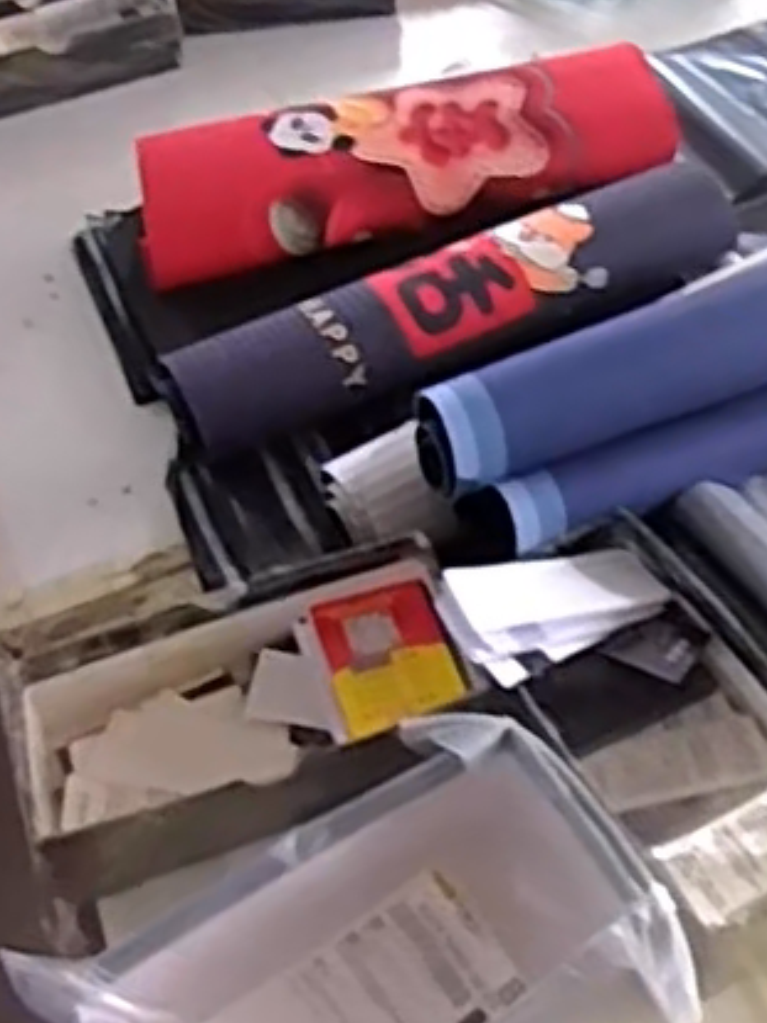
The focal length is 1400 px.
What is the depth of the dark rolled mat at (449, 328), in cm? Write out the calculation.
Edge pixels: (173, 418), (729, 200)
Physical size ≈ 38.1 cm
Size in the image = √((729 − 173)² + (418 − 200)²) = 597 px
Distance = focal length × physical size ÷ size in the image = 1400 × 38.1 ÷ 597 = 89.3 cm
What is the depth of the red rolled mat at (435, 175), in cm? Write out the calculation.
Edge pixels: (139, 217), (669, 100)
Physical size ≈ 38.9 cm
Size in the image = √((669 − 139)² + (217 − 100)²) = 543 px
Distance = focal length × physical size ÷ size in the image = 1400 × 38.9 ÷ 543 = 100.3 cm
